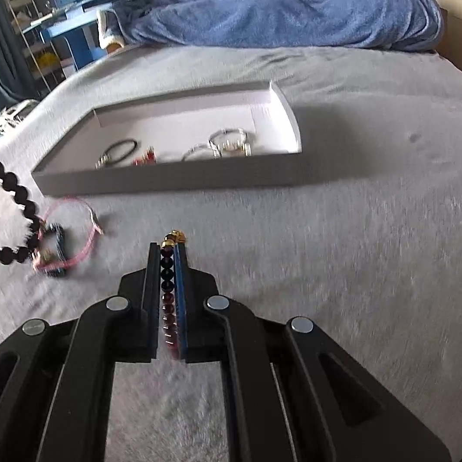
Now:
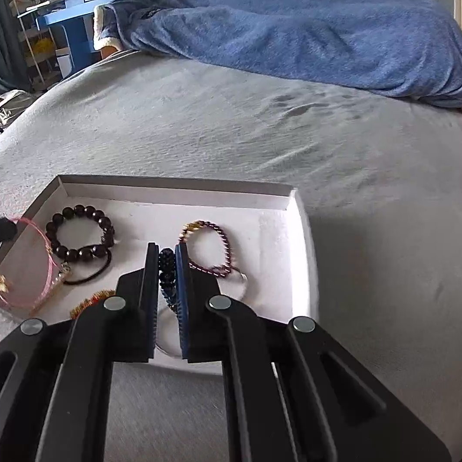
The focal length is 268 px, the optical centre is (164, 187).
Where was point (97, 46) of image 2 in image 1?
[103, 45]
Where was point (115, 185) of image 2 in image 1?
[140, 105]
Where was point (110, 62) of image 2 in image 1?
[117, 54]
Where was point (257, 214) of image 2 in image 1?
[249, 107]
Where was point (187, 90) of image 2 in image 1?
[186, 62]
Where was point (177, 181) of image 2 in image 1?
[186, 92]
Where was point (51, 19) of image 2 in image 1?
[54, 31]
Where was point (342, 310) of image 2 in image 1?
[327, 146]
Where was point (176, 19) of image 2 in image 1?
[170, 13]
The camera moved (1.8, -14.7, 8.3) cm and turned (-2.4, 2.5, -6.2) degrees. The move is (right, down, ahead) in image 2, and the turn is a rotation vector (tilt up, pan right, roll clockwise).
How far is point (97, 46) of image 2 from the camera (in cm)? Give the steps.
Match in image 1: (103, 45)
Lens distortion: too large to triangulate
Depth by eye ≈ 89.1 cm
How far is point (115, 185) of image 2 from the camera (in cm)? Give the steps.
Match in image 1: (140, 105)
Lens distortion: small
With the camera's turn undone = (140, 105) rotated by (2.4, -2.5, 6.2) degrees = (138, 89)
Disparity in y = 89 - 185 = -96 px
Pixels from centre = 89 - 187 = -98 px
Depth = (focal length · move down - pixels from centre · move ahead) / disparity = (268 · (-14.7) - (-98) · 8.3) / (-96) = (-3939.6 - (-813.4)) / (-96) = -3126.2 / (-96) = 32.6 cm
